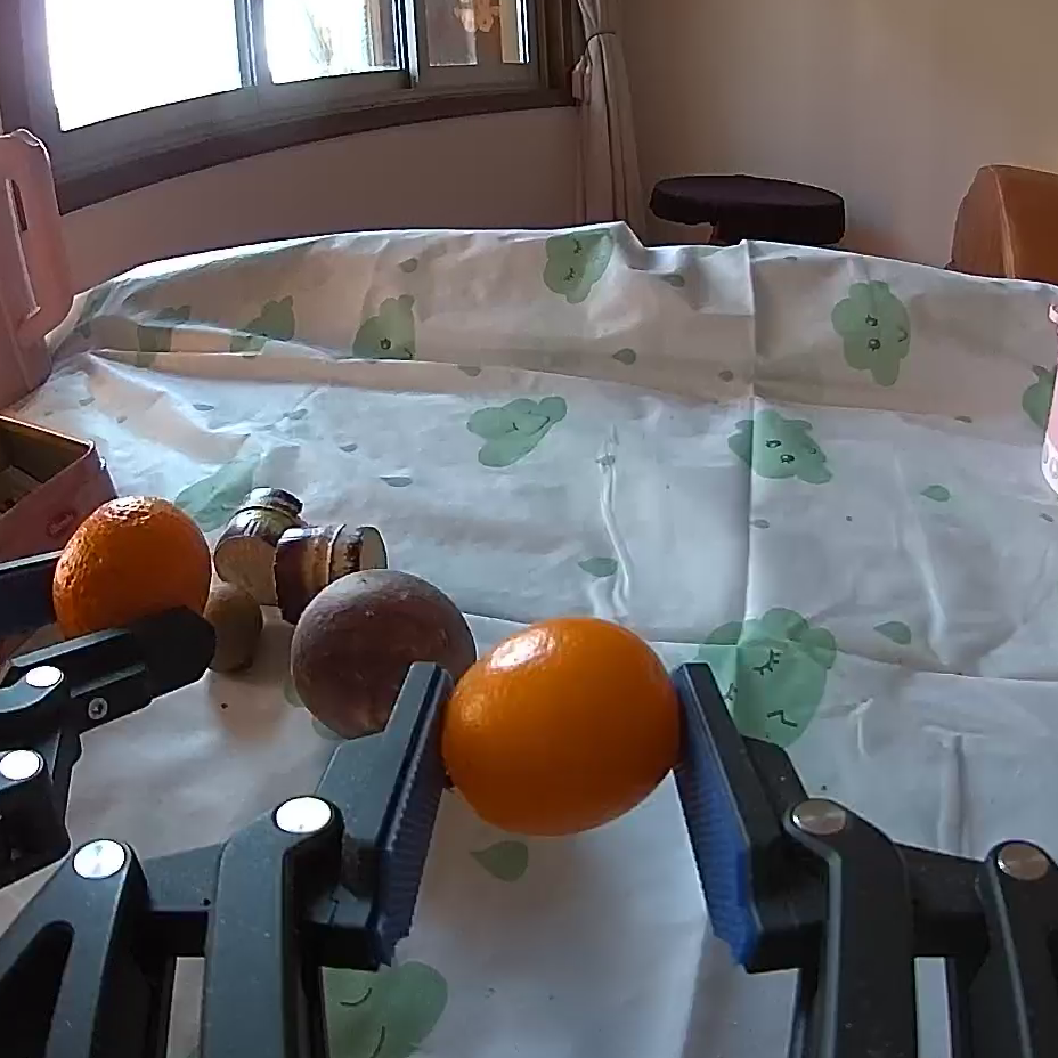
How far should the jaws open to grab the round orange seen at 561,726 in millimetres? around 37mm
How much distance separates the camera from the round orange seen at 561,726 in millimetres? around 98mm
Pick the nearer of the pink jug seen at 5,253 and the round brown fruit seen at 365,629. the round brown fruit
